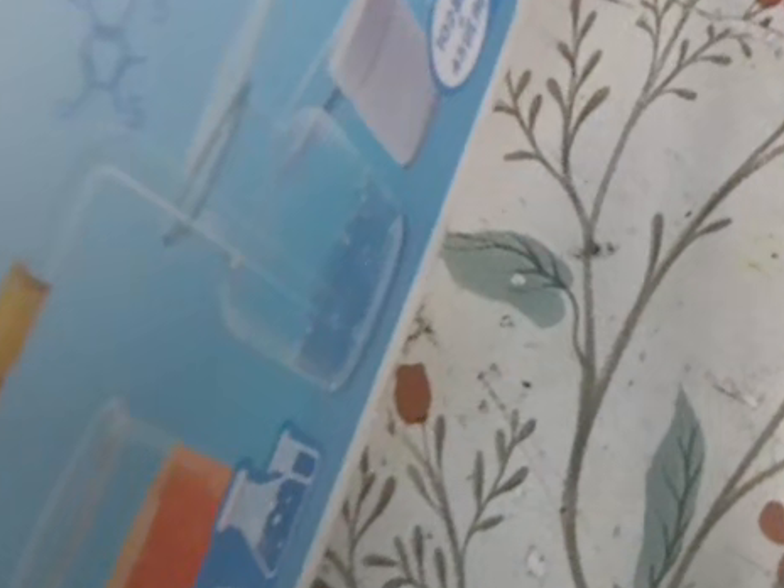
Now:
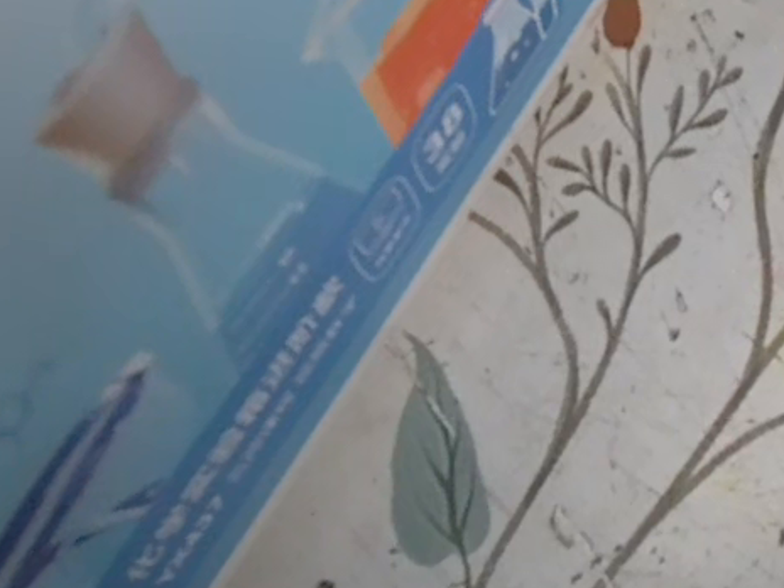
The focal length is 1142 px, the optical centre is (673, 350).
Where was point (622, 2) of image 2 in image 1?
[410, 375]
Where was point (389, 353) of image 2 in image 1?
out of view
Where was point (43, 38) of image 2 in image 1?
out of view
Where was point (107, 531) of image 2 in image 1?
out of view
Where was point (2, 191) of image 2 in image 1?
out of view
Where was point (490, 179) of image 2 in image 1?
out of view
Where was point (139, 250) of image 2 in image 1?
out of view
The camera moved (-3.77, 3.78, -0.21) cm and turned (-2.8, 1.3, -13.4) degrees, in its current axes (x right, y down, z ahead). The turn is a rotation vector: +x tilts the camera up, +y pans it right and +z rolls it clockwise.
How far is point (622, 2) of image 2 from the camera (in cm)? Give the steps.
In image 1: (410, 375)
Lens distortion: small, but non-square pixels can throw off triangulation
Depth by eye ≈ 18.8 cm
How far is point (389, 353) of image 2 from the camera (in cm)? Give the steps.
In image 1: out of view, so can't triangulate
Depth by eye ≈ 17.4 cm
